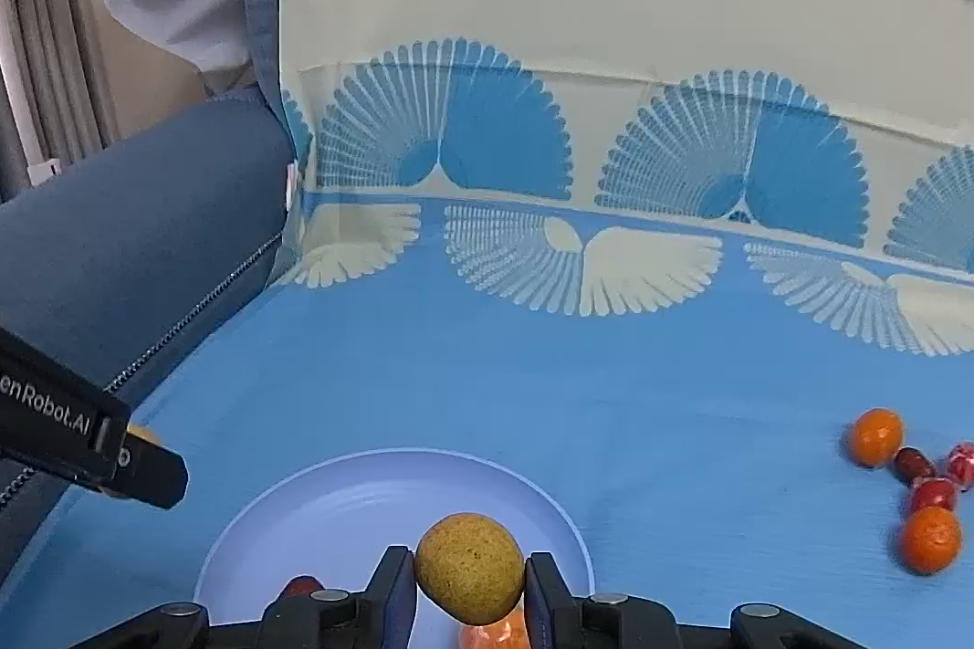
Input: Once the picture is given a quarter turn to the left, is the orange fruit at x=930, y=542 positioned lower or higher than the smaller yellow-tan fruit at x=468, y=559?
Output: Higher
Input: Sweeping your eyes left to right across the picture, which one do you see second, the orange fruit at x=930, y=542 or the smaller yellow-tan fruit at x=468, y=559?
Output: The orange fruit
Input: Assuming identical actual sizes, which would cover more pixels: the orange fruit at x=930, y=542 or the smaller yellow-tan fruit at x=468, y=559?
Output: The smaller yellow-tan fruit
